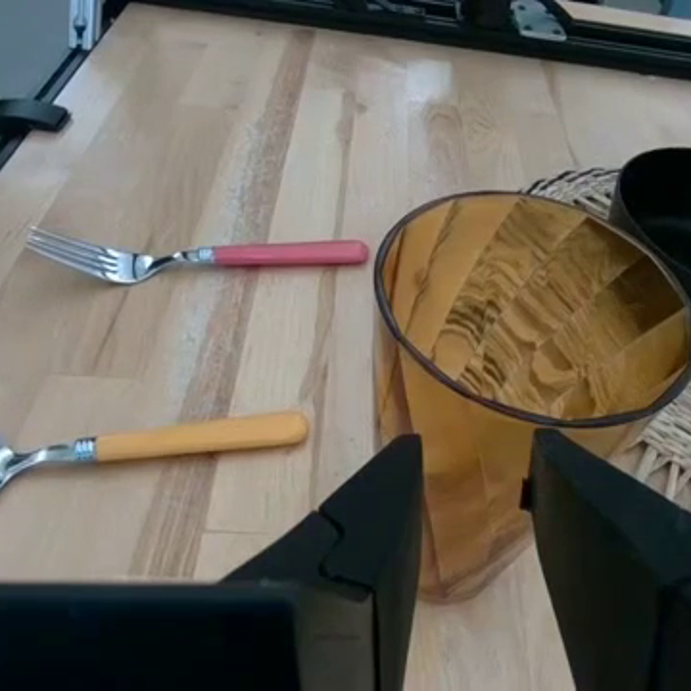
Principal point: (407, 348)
In mm, what are the coordinates of the pink handle in a camera-aligned frame (x right, y down, z forward) whose origin is the gripper's fingertip point?
Answer: (-56, -81, 284)
